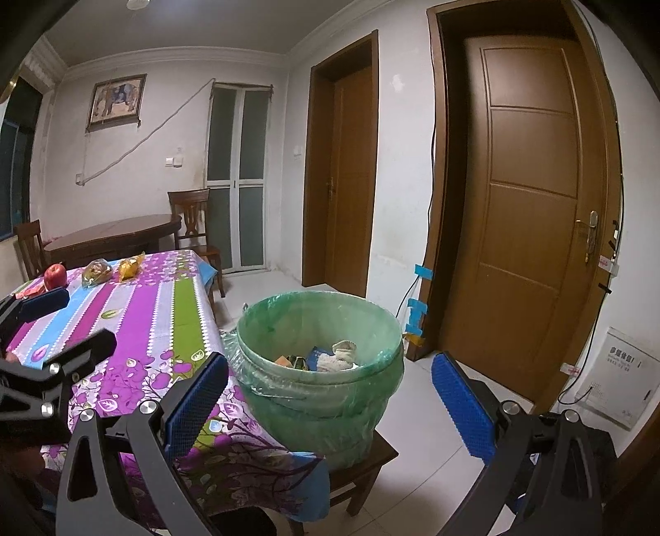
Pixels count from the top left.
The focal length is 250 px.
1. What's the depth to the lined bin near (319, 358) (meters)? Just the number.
0.377
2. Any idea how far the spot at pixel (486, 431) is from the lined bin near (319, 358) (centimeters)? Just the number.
33.1
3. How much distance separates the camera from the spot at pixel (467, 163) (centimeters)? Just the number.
114.0
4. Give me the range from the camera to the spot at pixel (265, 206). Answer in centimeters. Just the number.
260.6
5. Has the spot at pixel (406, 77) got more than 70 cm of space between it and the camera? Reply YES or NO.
YES
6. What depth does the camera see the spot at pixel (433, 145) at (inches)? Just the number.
42.0
